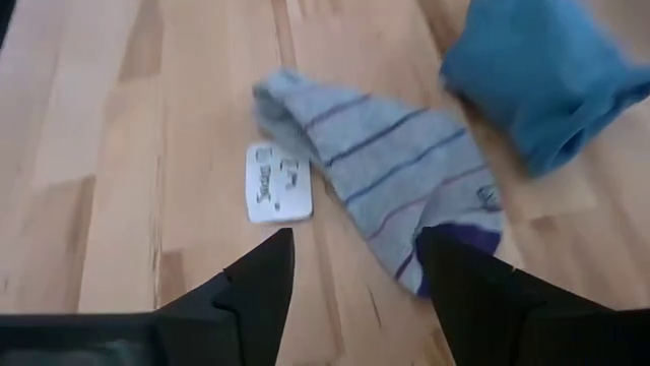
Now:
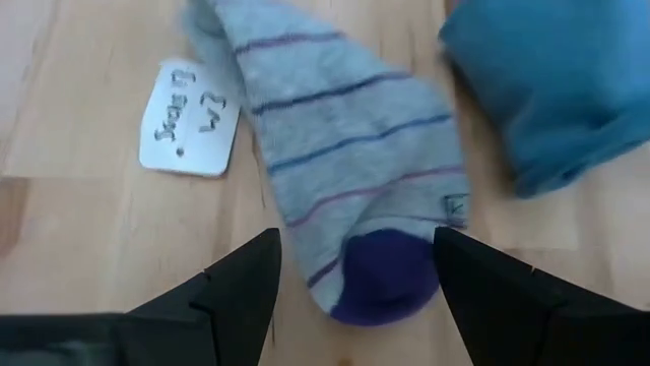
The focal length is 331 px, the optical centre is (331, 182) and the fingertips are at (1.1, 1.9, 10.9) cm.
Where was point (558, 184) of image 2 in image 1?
[562, 160]
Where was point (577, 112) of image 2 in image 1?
[553, 106]
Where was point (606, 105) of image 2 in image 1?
[572, 97]
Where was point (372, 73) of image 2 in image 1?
[400, 116]
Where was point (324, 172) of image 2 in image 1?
[385, 195]
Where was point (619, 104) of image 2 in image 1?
[581, 94]
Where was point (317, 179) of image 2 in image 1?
[381, 201]
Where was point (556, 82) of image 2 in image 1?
[533, 89]
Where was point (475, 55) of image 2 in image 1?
[471, 82]
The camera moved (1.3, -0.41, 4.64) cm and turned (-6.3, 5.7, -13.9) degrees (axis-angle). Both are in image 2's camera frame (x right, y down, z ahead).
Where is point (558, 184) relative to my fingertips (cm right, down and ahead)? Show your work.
Match in image 1: (562, 160)
Lens distortion: small
Corrected for the turn = (562, 160) rotated by (6.3, -5.7, 13.9) degrees = (520, 175)
Disparity in x = 520 − 558 = -38 px
Pixels from centre = 520 − 331 = 189 px
Depth = (focal length × move right − pixels from centre × move ahead) ÷ disparity = (331 × 1.3 − 189 × 4.64) ÷ (-38) = (430.3 − 876.96) ÷ (-38) = -446.66 ÷ (-38) = 11.8 cm
Right of the camera = (x − centre x) × depth ÷ focal length = (558 − 331) × 11.8 ÷ 331 = 8.1 cm
Down from the camera = (y − centre y) × depth ÷ focal length = (184 − 182) × 11.8 ÷ 331 = 0.1 cm
Offset = (right, down, depth) − fingertips = (8.1, 0.1, 11.8) − (1.1, 1.9, 10.9) = (7.0, -1.8, 0.9) cm
Would the fingertips close on that exact spot? no
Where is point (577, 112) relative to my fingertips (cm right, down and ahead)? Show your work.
Match in image 1: (553, 106)
Lens distortion: small
Corrected for the turn = (553, 106) rotated by (6.3, -5.7, 13.9) degrees = (528, 123)
Disparity in x = 528 − 577 = -49 px
Pixels from centre = 528 − 331 = 197 px
Depth = (focal length × move right − pixels from centre × move ahead) ÷ disparity = (331 × 1.3 − 197 × 4.64) ÷ (-49) = (430.3 − 914.08) ÷ (-49) = -483.78 ÷ (-49) = 9.9 cm
Right of the camera = (x − centre x) × depth ÷ focal length = (577 − 331) × 9.9 ÷ 331 = 7.4 cm
Down from the camera = (y − centre y) × depth ÷ focal length = (112 − 182) × 9.9 ÷ 331 = -2.1 cm
Offset = (right, down, depth) − fingertips = (7.4, -2.1, 9.9) − (1.1, 1.9, 10.9) = (6.3, -4.0, -1.0) cm
Would the fingertips close on that exact spot? no
